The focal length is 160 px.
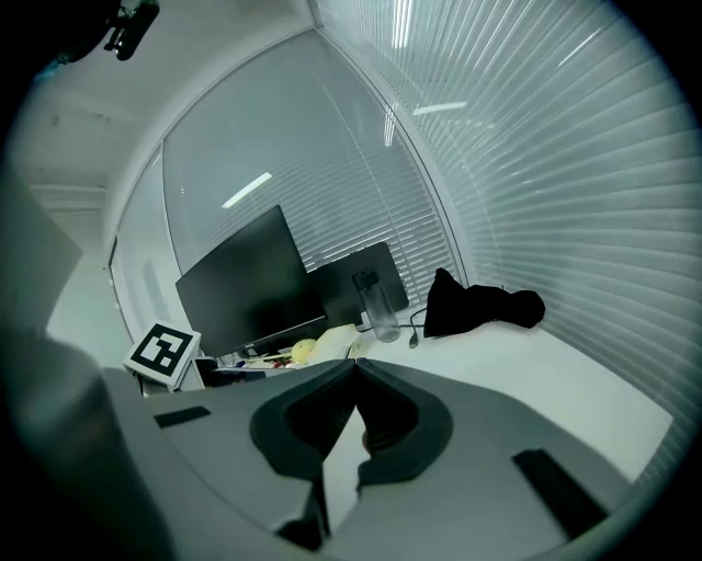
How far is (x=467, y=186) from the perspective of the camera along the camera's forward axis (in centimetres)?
35.9

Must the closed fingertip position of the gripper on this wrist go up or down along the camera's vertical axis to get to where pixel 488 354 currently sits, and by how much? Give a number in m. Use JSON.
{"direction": "down", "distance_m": 0.079}

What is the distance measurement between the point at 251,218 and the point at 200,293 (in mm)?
356

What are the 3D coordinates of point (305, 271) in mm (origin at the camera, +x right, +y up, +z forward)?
(-132, 20, 446)

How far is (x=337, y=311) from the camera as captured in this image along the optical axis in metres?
0.555

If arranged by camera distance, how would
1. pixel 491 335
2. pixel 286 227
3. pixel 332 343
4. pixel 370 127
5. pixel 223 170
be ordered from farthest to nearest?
pixel 223 170 → pixel 370 127 → pixel 286 227 → pixel 332 343 → pixel 491 335

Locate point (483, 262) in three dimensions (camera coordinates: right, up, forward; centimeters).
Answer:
(39.7, 5.0, 43.3)

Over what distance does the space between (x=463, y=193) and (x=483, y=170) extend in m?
0.118

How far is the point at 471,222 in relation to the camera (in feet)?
1.371

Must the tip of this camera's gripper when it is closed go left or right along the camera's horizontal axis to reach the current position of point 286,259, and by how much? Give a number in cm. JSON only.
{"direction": "left", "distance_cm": 17.9}

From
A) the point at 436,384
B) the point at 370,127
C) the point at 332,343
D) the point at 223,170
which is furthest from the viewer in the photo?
the point at 223,170

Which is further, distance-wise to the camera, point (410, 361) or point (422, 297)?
point (422, 297)

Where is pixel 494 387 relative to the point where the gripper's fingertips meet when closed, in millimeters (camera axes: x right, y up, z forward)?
(209, -104, 63)

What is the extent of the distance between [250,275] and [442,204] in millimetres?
654

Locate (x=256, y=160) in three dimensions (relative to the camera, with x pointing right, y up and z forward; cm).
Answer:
(-41.4, 50.3, 55.7)

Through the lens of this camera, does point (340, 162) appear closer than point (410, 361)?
No

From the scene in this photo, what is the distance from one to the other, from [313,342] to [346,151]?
67.3 centimetres

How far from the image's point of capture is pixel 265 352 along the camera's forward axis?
60.6 centimetres

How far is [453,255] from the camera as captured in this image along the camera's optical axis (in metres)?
0.525

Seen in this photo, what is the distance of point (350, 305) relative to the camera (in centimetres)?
54.6

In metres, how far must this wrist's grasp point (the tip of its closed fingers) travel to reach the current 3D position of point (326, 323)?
0.483

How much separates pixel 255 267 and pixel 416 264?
523mm

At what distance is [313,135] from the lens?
0.520m

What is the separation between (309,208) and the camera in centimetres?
56.8

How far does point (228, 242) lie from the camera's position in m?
0.453

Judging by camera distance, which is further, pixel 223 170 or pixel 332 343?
pixel 223 170

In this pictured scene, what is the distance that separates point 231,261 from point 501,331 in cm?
72.6
